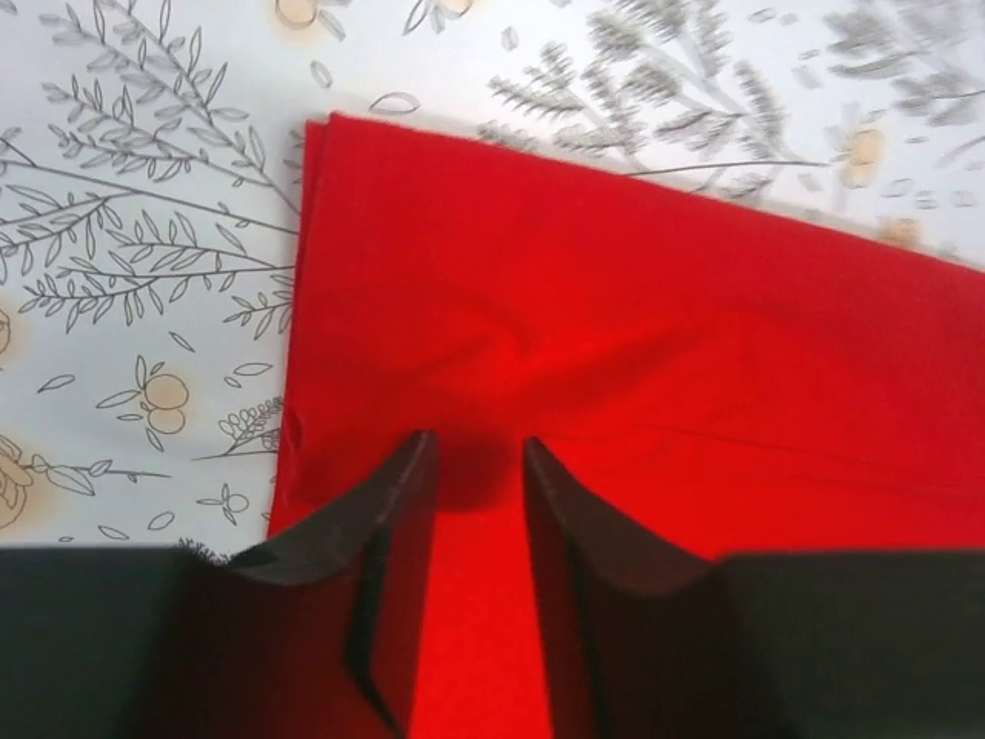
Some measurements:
What forward advance puts the fingertips level with the cloth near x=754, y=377?
approximately 0.045 m
Looking at this frame, should the TCP go left to align with the cloth?
no
